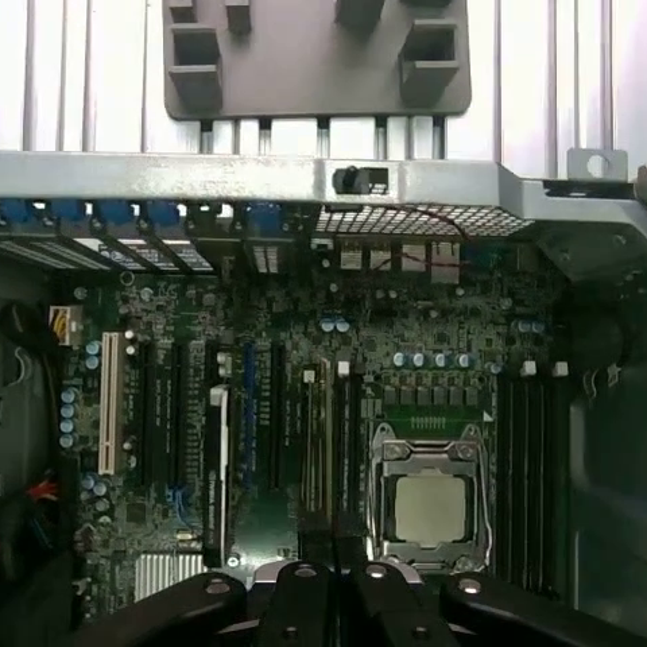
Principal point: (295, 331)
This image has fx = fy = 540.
Q: x, y, z in centimeters of the processor socket relative to the camera (x right, y up, z backward)?
A: (8.4, -10.8, -32.9)
